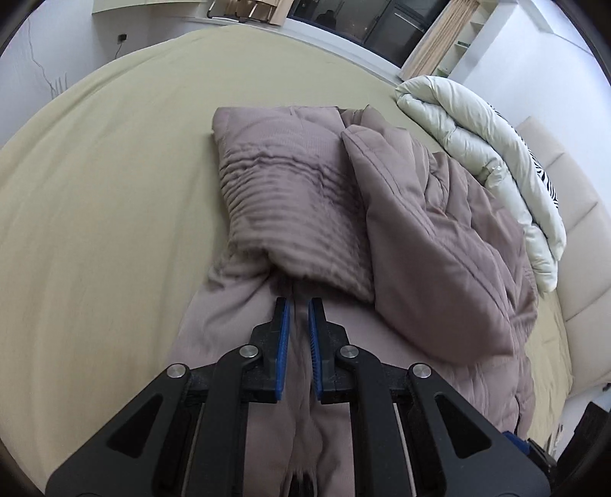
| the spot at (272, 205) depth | 13.5 cm |
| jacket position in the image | (420, 229) |
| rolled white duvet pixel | (477, 134) |
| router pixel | no router in view |
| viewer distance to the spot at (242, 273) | 13.3 cm |
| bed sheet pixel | (115, 191) |
